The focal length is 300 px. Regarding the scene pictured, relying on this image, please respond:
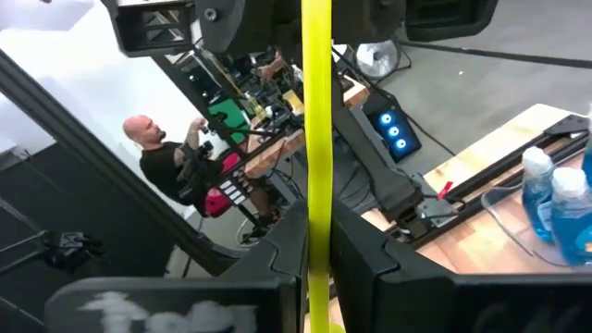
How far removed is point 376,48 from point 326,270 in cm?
378.8

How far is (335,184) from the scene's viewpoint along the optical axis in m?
2.167

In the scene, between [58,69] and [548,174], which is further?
[58,69]

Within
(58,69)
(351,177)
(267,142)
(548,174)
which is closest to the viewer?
(548,174)

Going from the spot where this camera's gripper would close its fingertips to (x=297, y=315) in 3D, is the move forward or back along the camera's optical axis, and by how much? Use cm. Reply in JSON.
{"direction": "back", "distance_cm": 5.2}

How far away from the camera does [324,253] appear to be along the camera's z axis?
3.61 inches

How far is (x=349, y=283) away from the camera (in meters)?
0.079

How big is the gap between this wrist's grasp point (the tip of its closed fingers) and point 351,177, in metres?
2.036

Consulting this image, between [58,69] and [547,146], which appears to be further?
[58,69]

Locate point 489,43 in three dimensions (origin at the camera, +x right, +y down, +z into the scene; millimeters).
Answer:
(1838, -1123, 2800)

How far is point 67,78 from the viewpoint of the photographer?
3.244 m

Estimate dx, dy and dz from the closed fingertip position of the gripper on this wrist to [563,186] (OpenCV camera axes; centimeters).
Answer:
(30.6, 0.8, 24.0)

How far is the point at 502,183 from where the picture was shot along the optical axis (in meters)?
0.589

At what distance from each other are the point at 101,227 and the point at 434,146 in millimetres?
3105

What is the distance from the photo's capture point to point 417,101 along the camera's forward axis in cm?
284.5

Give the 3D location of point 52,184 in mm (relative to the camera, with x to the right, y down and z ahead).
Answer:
(-2249, 196, 2769)

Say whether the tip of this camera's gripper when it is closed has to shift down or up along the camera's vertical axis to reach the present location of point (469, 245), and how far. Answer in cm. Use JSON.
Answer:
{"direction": "down", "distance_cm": 13.1}

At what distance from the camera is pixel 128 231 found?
124.67 inches

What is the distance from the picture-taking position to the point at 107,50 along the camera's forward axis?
3.232 metres

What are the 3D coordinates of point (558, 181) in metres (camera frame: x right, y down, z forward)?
(0.314, 0.022, 0.354)

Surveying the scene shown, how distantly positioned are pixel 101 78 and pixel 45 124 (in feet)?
11.382

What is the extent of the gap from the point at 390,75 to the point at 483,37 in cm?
100.7

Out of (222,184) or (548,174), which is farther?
(222,184)

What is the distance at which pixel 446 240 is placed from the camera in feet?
1.908

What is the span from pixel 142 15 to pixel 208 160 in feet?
5.581

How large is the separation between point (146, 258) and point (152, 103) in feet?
5.661

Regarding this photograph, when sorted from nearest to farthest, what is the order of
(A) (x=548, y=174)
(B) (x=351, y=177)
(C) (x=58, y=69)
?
(A) (x=548, y=174), (B) (x=351, y=177), (C) (x=58, y=69)
